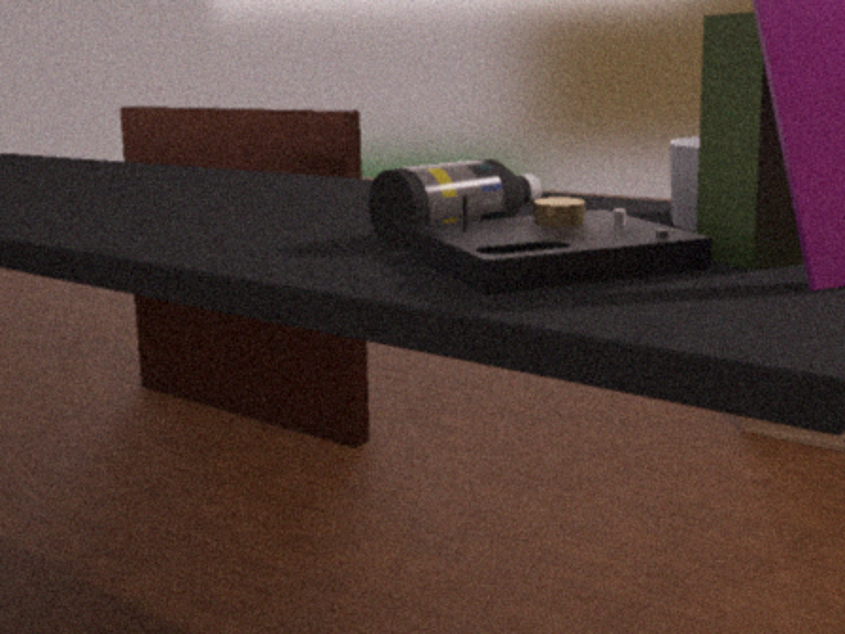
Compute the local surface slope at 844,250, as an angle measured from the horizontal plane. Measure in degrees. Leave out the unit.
71
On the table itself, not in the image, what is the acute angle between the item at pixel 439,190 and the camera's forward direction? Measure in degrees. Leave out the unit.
51
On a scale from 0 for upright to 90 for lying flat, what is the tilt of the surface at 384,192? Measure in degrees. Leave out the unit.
0
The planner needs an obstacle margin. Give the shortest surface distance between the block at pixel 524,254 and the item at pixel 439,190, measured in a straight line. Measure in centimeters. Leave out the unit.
0.6
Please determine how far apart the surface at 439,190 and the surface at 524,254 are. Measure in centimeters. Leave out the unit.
16.4
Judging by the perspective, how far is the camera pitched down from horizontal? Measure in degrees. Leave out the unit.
15
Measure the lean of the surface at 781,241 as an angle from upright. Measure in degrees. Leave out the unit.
0
